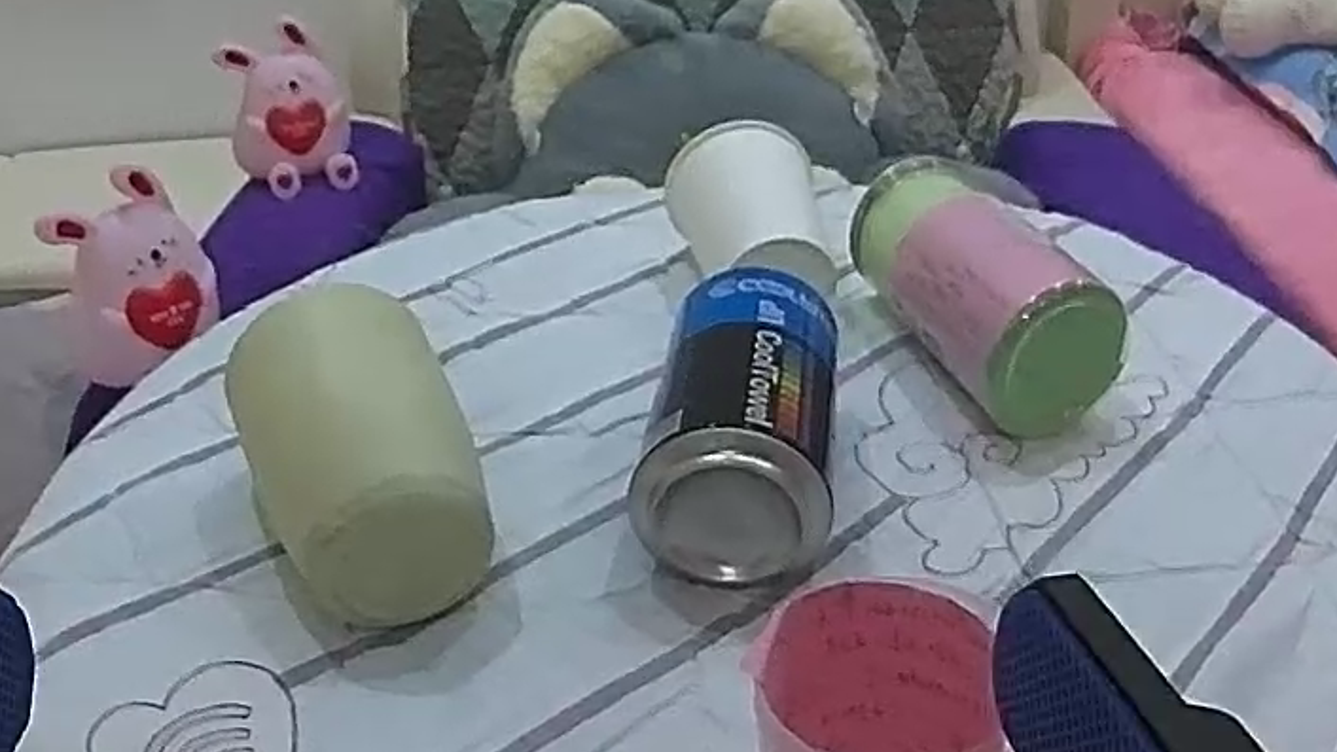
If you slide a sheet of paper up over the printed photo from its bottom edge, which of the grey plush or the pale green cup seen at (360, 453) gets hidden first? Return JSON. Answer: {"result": "the pale green cup"}
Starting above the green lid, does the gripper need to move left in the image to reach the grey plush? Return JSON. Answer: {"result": "yes"}
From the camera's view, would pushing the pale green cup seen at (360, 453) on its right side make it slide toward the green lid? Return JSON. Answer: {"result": "no"}
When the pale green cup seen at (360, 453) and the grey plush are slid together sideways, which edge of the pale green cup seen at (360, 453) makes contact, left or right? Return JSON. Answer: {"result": "right"}
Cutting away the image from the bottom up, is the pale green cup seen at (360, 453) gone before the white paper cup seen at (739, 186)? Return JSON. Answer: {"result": "yes"}
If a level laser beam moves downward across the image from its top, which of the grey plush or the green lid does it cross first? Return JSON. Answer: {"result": "the grey plush"}
